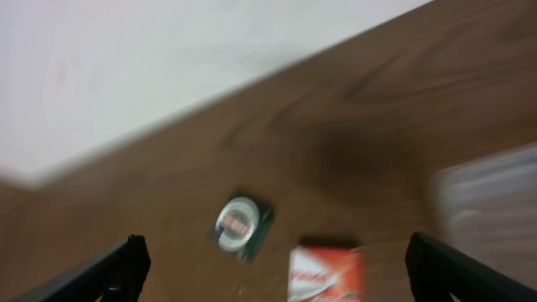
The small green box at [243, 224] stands 1.0 inches high.
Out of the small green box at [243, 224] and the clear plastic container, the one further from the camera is the small green box.
